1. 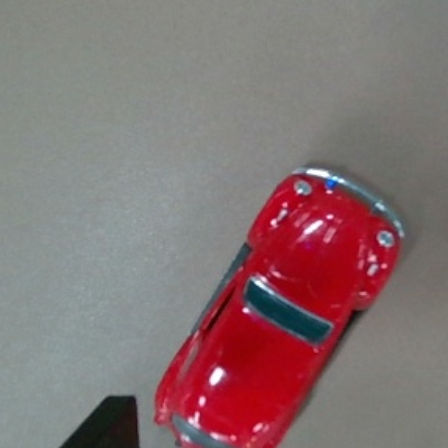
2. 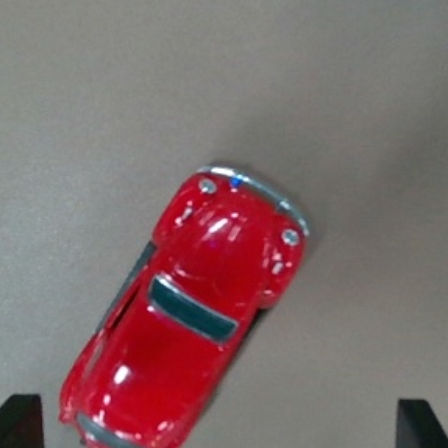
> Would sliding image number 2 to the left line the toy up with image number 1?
no
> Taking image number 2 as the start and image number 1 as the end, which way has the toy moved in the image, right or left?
right
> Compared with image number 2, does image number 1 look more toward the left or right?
left
